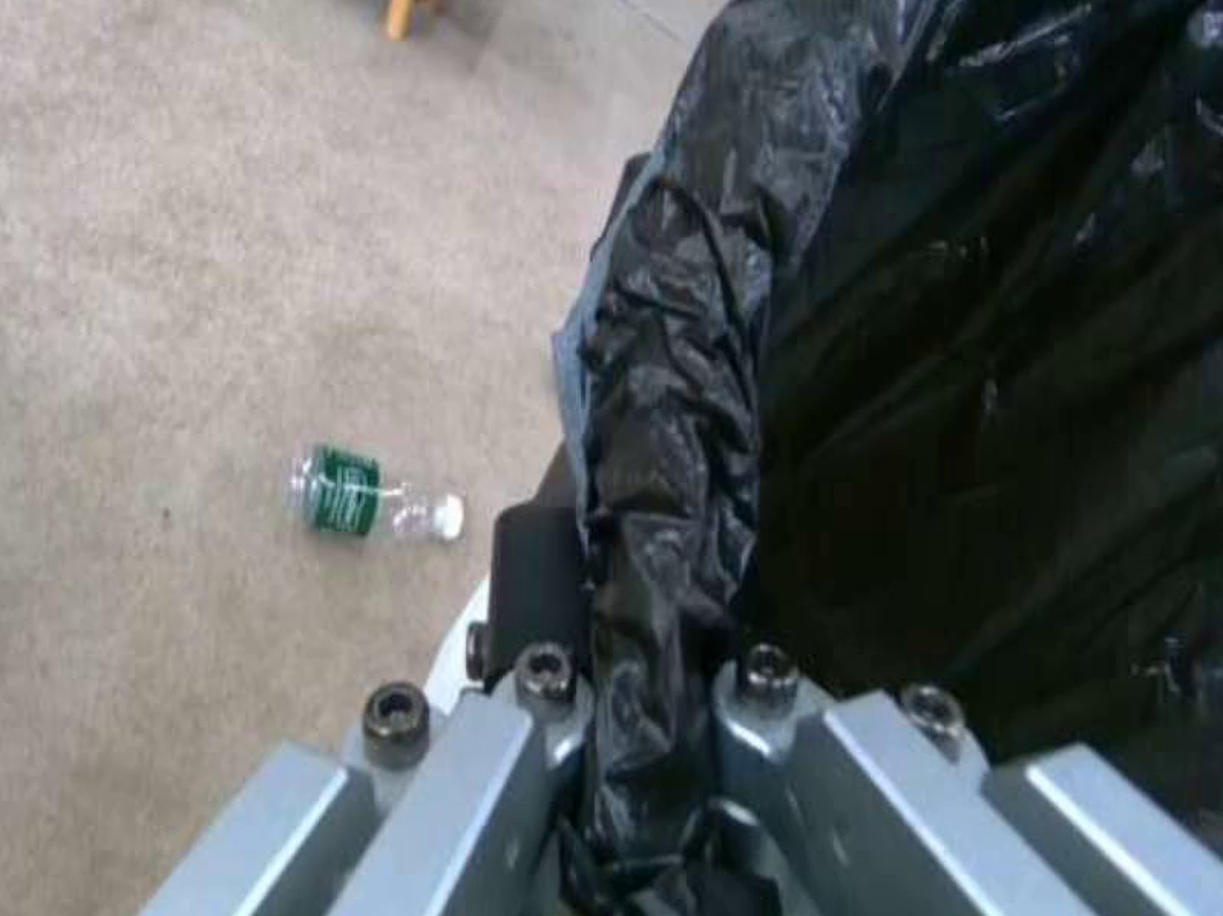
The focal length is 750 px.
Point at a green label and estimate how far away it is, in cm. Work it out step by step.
Position in the image: (348, 481)
Opposite edges: (314, 490), (379, 490)
Size in the image = 379 - 314 = 65 px
Physical size ≈ 5.6 cm
Distance = focal length · physical size / size in the image = 750 · 5.6 / 65 = 64.6 cm
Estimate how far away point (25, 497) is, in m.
0.595
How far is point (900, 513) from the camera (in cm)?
20.6
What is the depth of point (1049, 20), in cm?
15.1
